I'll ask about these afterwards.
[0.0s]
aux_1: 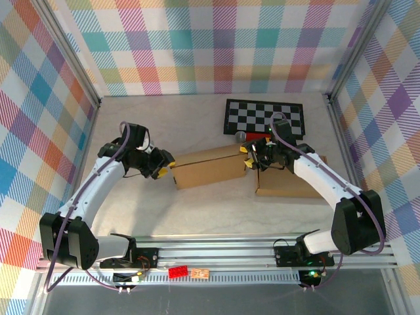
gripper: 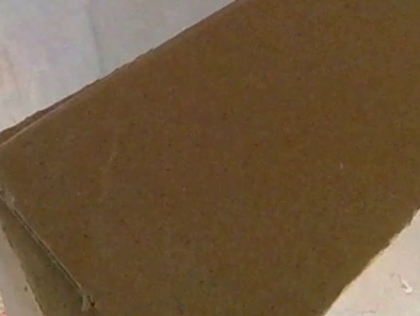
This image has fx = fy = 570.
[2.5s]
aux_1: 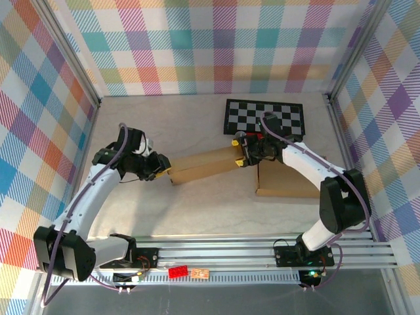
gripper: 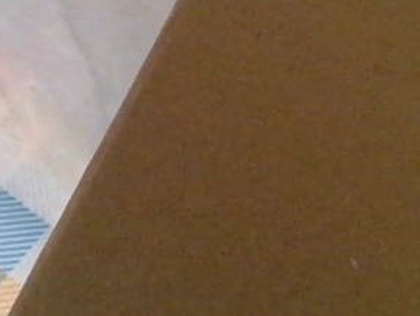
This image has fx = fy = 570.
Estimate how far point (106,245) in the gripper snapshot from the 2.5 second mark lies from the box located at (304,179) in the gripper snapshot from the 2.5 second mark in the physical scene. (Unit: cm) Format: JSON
{"value_cm": 2.8}
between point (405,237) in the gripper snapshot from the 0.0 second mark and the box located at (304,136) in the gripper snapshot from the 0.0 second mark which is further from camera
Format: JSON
{"value": "point (405,237) in the gripper snapshot from the 0.0 second mark"}
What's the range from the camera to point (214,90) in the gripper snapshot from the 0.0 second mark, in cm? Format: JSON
{"value_cm": 10.0}
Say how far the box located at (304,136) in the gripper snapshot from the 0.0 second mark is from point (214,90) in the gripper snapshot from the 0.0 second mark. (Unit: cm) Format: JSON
{"value_cm": 1.7}
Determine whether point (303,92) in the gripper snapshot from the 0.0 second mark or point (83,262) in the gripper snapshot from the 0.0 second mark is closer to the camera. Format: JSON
{"value": "point (83,262) in the gripper snapshot from the 0.0 second mark"}
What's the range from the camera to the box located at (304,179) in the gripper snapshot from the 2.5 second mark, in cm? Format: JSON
{"value_cm": 7.9}
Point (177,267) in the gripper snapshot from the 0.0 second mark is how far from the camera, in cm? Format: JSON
{"value_cm": 8.4}
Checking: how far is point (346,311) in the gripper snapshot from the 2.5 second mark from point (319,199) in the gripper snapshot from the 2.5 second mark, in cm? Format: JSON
{"value_cm": 1.5}
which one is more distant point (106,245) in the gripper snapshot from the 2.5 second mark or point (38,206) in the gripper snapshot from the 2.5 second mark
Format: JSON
{"value": "point (38,206) in the gripper snapshot from the 2.5 second mark"}
